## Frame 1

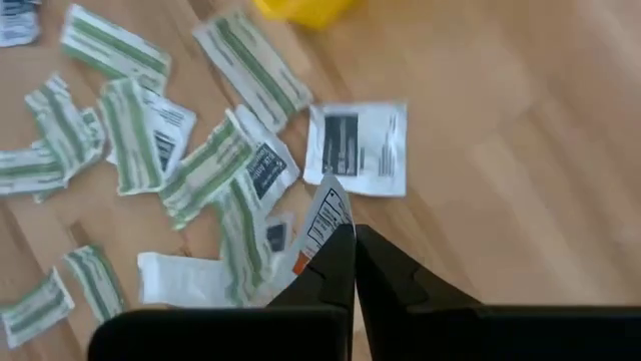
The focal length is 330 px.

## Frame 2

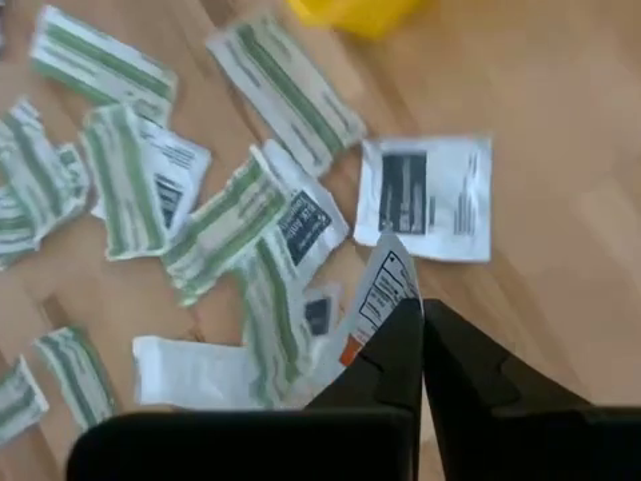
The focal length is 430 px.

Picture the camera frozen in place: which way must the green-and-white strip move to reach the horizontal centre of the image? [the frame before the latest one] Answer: right
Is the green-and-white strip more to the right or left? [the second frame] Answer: left
